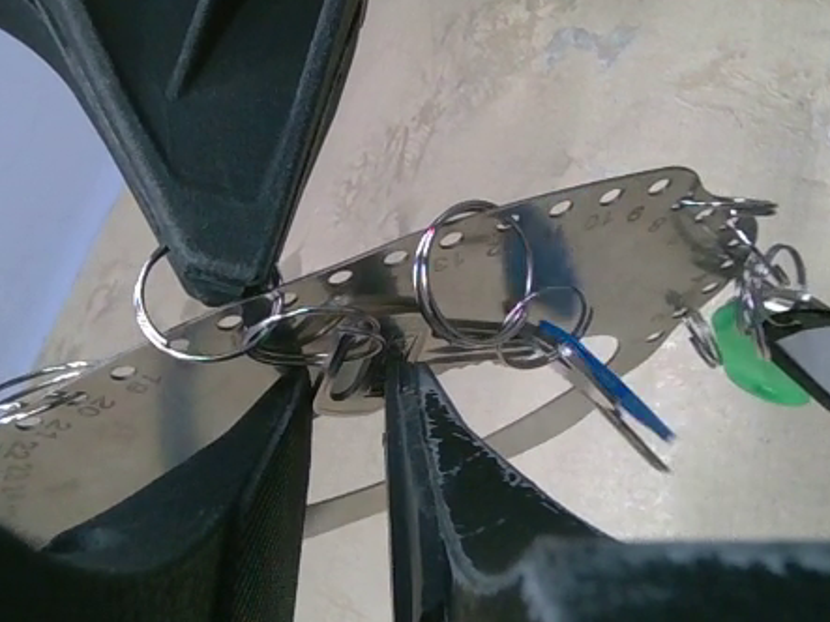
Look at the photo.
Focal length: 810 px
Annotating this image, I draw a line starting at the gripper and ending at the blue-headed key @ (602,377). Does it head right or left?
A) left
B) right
B)
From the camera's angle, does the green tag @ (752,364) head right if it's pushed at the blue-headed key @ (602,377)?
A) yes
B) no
B)
